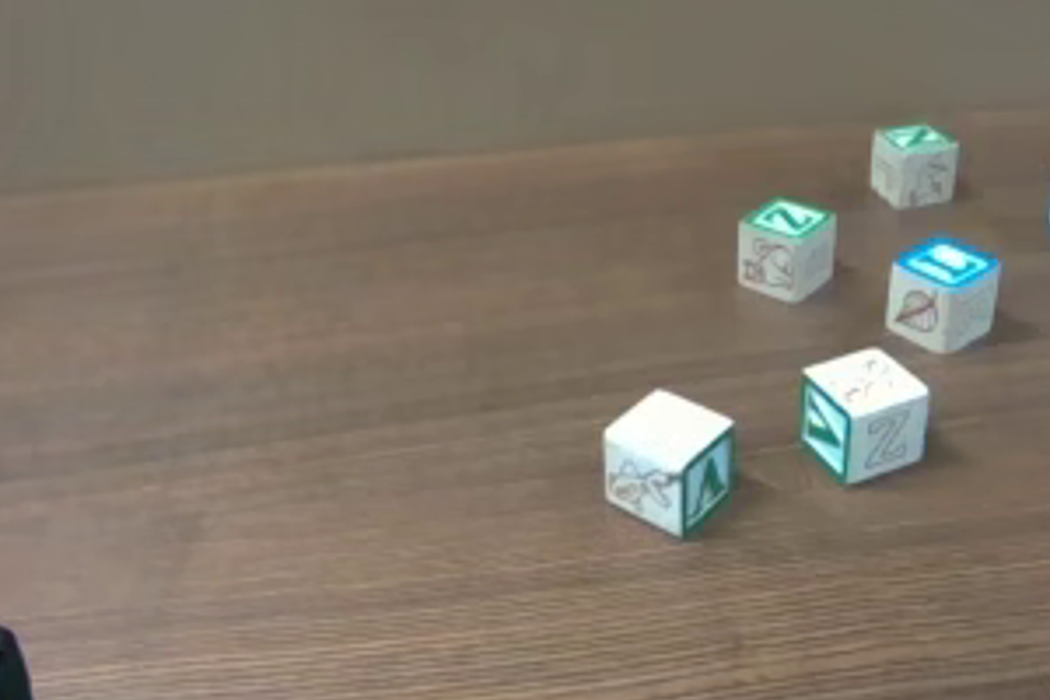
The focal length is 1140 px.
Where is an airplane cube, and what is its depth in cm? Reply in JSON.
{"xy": [866, 400], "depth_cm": 35.8}
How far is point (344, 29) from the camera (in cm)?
58.1
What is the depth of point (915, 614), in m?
0.320
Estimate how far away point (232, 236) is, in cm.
54.6
